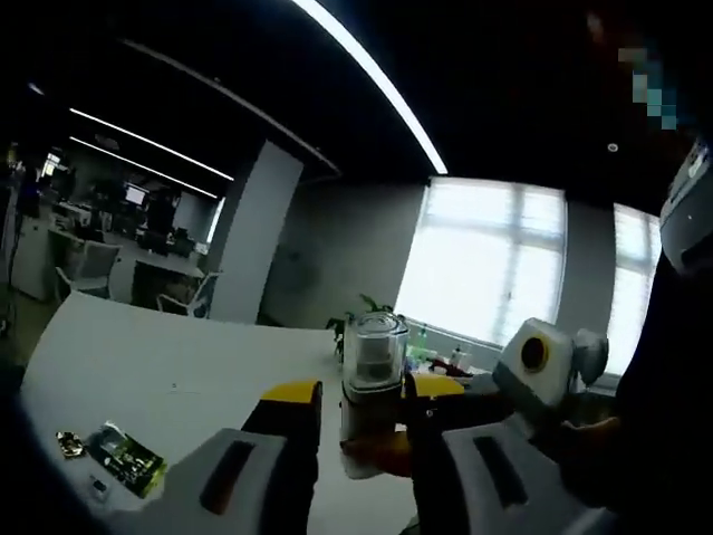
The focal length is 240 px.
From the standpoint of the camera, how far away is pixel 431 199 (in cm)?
279.6

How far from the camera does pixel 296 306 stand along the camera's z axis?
3.633 metres

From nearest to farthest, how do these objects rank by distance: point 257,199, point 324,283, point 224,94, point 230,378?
point 230,378
point 224,94
point 257,199
point 324,283

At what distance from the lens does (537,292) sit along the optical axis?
184.4 cm

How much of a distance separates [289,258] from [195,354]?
3.444 meters

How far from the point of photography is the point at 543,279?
1.823 m

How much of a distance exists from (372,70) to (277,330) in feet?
6.062

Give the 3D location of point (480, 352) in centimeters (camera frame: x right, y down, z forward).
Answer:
(124.1, 85.5, 203.3)

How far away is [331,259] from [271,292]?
1447 millimetres

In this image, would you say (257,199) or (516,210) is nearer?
(516,210)

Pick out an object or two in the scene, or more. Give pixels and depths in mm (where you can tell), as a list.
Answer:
- green packet (125, 457)
- white table (167, 356): 539 mm
- clear cap (374, 347)

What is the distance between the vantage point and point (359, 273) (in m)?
3.108

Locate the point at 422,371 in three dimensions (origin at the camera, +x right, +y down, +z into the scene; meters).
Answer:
(0.398, 0.632, 1.301)

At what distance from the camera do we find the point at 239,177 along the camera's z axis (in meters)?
2.909

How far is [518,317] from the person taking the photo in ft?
6.277

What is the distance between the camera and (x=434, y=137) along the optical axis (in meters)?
2.309

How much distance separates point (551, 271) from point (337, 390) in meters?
2.297

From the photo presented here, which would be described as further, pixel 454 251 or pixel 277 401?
pixel 454 251
